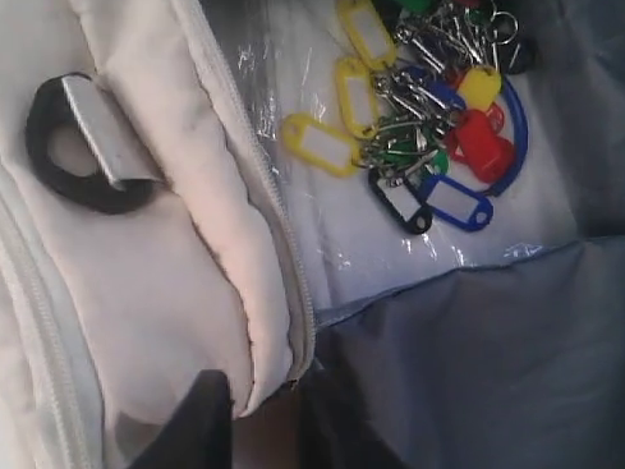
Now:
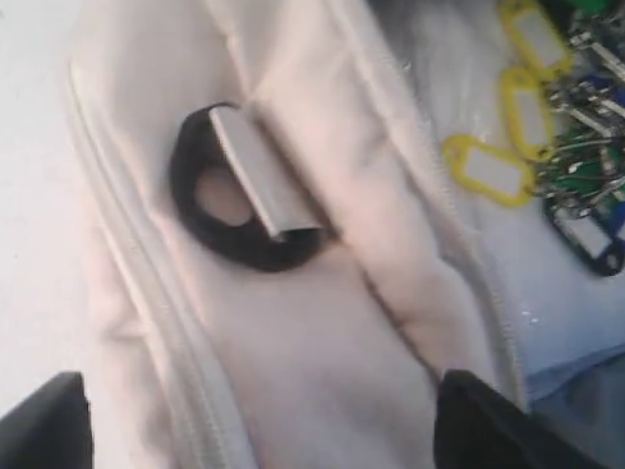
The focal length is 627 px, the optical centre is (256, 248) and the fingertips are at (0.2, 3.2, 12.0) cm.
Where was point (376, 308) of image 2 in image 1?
[198, 244]
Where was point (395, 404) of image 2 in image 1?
[206, 315]
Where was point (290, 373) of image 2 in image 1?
[121, 291]
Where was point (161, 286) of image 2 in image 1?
[14, 223]
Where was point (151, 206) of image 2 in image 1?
[7, 157]
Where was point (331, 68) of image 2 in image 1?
[168, 47]
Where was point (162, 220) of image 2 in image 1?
[17, 170]
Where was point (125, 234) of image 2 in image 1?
out of view
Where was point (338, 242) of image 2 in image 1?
[169, 191]
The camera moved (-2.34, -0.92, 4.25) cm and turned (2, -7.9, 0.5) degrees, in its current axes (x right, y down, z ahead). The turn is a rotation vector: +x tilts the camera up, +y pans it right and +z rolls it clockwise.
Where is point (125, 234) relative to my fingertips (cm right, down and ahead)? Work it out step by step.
Same point in image 1: out of view, so can't triangulate
Estimated depth: about 14.6 cm
Right of the camera = (x - centre x) * depth / focal length = (125 - 256) * 14.6 / 627 = -3.1 cm
Down from the camera = (y - centre y) * depth / focal length = (234 - 248) * 14.6 / 627 = -0.3 cm
From the fingertips = (right, down, depth) - fingertips = (-3.1, -0.3, 14.6) - (0.2, 3.2, 12.0) = (-3.3, -3.5, 2.6) cm
If I closed now, would that point be between the fingertips? no
